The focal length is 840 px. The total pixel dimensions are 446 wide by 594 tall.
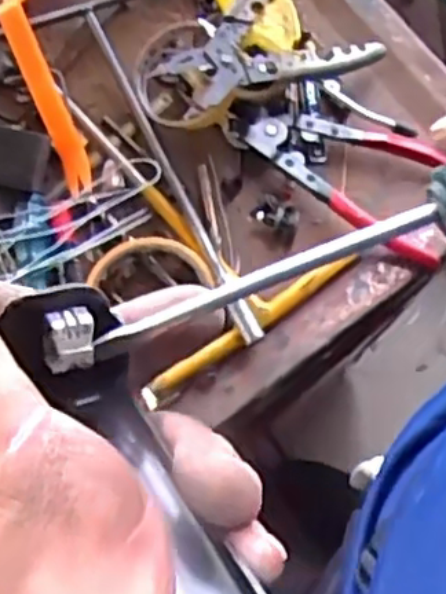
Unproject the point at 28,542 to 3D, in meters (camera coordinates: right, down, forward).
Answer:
(-0.035, 0.044, 0.161)

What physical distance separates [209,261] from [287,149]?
0.11 meters

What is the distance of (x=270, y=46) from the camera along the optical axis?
0.60m

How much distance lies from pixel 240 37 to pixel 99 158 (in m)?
0.14

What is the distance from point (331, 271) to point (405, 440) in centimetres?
13.5

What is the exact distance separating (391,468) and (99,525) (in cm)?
35.8

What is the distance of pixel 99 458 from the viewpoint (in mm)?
173

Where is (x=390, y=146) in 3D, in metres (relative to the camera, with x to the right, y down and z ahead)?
(0.124, -0.111, 0.607)

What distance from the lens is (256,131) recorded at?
1.995 ft

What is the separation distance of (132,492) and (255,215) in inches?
17.41

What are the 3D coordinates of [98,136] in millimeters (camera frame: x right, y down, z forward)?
(-93, -120, 615)

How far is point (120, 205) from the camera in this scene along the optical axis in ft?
1.95

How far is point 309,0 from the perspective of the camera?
2.109 ft

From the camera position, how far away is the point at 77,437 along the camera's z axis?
17.4cm

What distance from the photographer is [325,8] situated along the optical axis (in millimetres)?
646

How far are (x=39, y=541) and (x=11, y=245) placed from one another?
432 mm

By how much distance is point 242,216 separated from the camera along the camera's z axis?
60.9 cm

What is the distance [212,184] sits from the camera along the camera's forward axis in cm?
61.4
